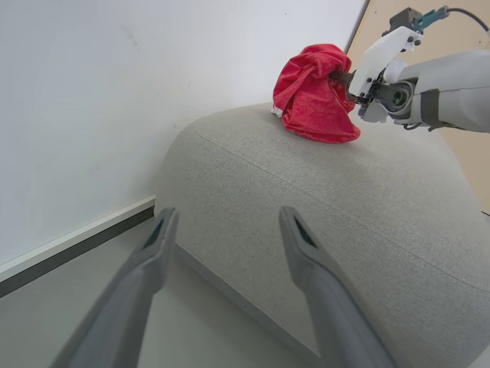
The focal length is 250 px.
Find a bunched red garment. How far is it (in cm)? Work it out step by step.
Position in the image: (311, 97)
Edges: (306, 47), (318, 141)
Span in pixels = √((318 - 306)² + (141 - 47)²) = 95 px
Real span ≈ 15.9 cm
Depth = focal length × real span / span in pixels = 250 × 15.9 / 95 = 41.8 cm
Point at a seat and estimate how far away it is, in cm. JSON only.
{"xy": [328, 193], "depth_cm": 34.6}
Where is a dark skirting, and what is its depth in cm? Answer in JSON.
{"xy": [26, 275], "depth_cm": 46.7}
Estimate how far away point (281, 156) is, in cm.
38.7
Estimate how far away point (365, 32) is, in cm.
118.7
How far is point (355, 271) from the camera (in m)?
0.32
